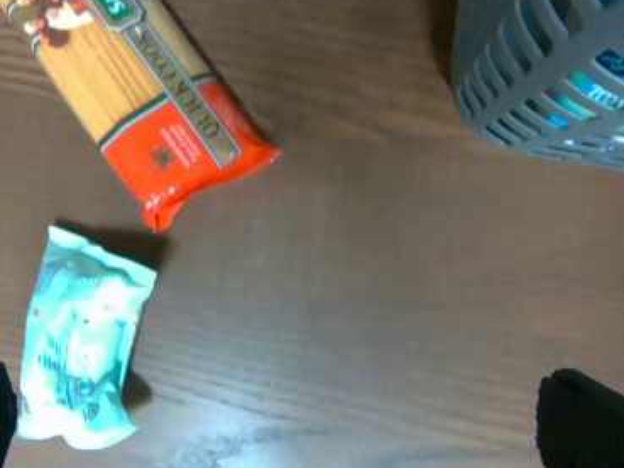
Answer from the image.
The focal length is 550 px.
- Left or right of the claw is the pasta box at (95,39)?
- Left
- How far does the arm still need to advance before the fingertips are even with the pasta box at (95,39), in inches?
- 10.6 in
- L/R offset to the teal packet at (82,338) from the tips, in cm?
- Left: 10.9 cm
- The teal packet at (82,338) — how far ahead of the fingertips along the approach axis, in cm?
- 17.5 cm
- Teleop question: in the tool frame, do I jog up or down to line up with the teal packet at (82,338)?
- Down
